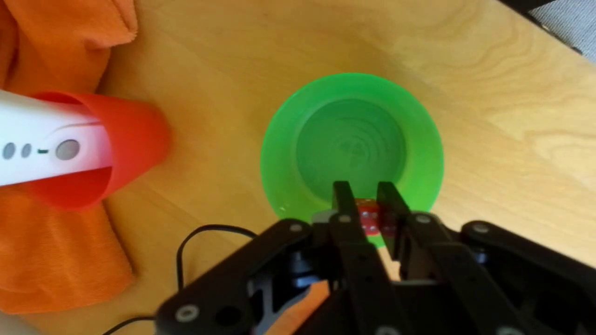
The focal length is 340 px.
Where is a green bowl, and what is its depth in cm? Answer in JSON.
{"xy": [352, 133], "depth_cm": 26.2}
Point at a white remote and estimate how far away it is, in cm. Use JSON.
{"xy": [54, 141], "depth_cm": 20.6}
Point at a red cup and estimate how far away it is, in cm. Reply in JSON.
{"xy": [133, 121], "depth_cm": 24.4}
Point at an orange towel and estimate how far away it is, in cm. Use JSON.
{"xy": [65, 266], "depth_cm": 30.0}
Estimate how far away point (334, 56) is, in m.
0.25
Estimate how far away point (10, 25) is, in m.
0.26
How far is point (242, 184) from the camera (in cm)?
29.1
